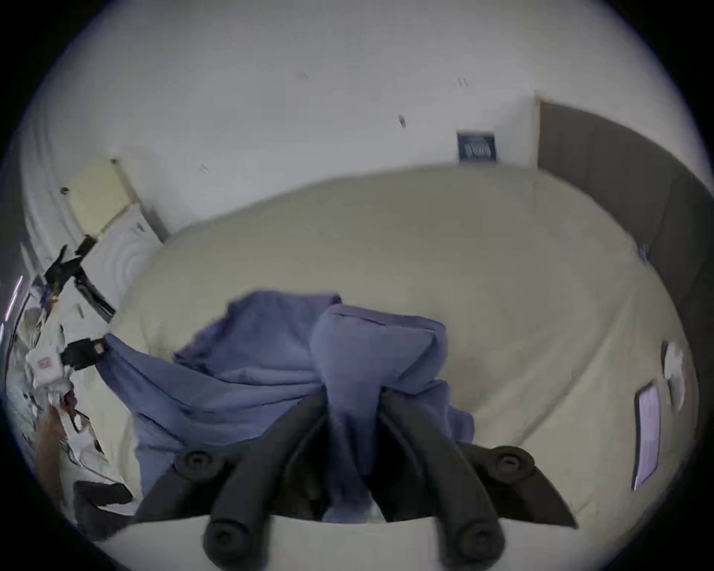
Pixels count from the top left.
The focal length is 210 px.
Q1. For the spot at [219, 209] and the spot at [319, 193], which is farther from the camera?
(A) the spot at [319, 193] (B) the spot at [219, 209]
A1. B

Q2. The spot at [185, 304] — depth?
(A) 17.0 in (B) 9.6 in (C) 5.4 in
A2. A

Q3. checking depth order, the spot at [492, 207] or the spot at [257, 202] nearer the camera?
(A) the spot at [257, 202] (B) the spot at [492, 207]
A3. B

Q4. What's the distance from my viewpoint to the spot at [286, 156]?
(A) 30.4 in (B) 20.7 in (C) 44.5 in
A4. A

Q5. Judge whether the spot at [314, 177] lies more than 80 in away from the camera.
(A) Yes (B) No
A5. B

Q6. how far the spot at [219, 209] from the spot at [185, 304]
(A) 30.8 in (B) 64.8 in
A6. A

